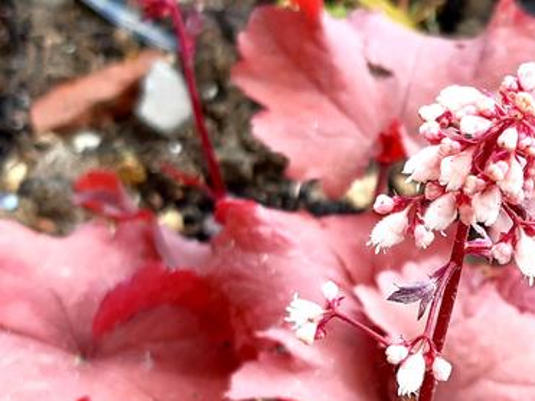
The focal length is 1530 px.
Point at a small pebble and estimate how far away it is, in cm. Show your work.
Pixel: (163, 98)
Endpoints: (160, 61), (166, 133)
Size in pixels = √((166 − 160)² + (133 − 61)²) = 72 px
Actual size ≈ 2.1 cm
Depth = focal length × actual size / size in pixels = 1530 × 2.1 / 72 = 44.6 cm
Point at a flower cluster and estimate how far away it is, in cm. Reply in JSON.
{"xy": [491, 181], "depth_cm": 25.5}
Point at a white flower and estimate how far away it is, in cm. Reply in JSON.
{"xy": [529, 257], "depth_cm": 25.9}
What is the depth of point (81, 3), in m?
0.468
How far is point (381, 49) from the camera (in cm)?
37.4
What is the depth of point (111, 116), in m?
0.448
